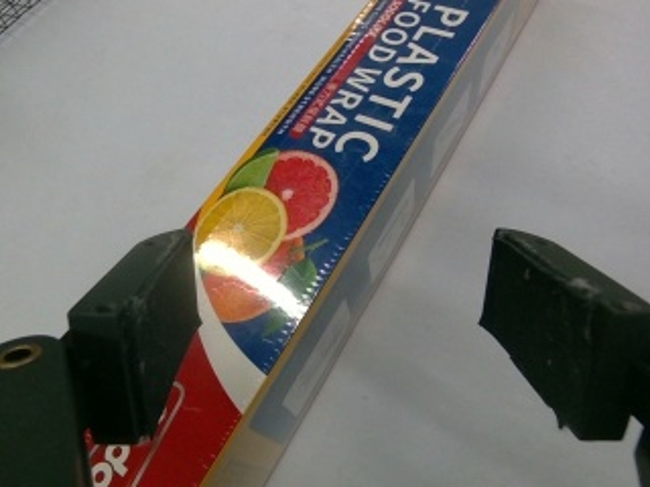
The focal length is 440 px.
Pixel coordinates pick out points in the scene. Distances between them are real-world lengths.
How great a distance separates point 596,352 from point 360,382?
0.096 metres

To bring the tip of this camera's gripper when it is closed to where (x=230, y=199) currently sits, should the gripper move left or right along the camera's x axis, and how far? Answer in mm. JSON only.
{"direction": "left", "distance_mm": 36}

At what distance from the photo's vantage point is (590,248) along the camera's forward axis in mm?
167

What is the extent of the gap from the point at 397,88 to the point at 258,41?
0.488ft

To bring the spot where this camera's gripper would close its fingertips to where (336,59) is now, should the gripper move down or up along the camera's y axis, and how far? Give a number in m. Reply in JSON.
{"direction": "up", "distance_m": 0.077}

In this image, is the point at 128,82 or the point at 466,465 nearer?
the point at 466,465

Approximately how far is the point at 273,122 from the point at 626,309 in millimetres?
121

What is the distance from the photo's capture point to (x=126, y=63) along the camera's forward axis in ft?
0.914

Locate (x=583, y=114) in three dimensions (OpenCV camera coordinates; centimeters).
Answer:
(11.6, -5.8, 20.0)

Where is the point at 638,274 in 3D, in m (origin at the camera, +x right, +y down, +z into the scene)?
(0.112, 0.011, 0.159)

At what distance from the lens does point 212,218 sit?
13.7 cm

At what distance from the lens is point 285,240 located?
12.9cm

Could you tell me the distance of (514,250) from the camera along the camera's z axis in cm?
8.9

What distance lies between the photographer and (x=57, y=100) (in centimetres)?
27.1

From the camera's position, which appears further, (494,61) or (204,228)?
(494,61)

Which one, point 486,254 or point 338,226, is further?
point 486,254

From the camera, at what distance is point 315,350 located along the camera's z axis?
0.435 ft

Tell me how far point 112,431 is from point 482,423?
0.115m

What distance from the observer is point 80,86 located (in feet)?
0.902

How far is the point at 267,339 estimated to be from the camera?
0.115 metres

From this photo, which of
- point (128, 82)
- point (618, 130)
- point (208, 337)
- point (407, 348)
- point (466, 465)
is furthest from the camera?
point (128, 82)

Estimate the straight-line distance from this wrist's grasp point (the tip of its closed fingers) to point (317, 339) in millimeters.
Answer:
28

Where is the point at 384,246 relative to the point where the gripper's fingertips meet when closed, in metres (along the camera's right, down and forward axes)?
(0.015, -0.007, 0.046)

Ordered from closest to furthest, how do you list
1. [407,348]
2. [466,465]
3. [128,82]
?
[466,465] → [407,348] → [128,82]

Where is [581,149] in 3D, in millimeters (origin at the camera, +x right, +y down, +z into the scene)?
(110, -41, 191)

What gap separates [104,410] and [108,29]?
1.040 feet
